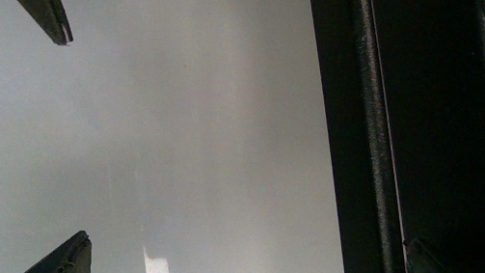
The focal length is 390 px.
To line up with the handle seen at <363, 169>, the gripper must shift right.
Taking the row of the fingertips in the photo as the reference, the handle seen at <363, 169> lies above it.
